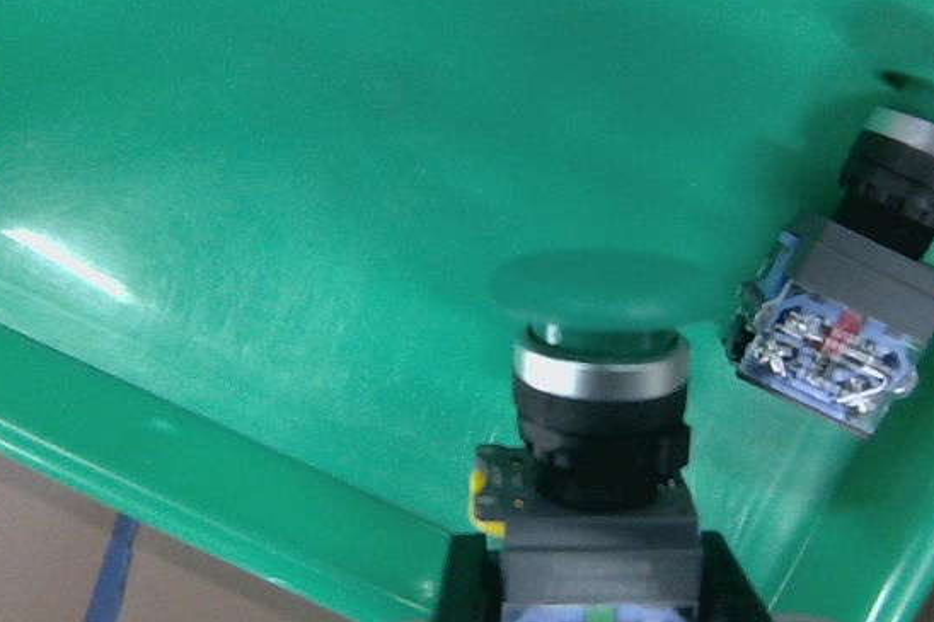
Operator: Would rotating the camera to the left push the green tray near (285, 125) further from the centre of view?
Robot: no
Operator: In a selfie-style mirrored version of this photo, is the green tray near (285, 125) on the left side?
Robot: no
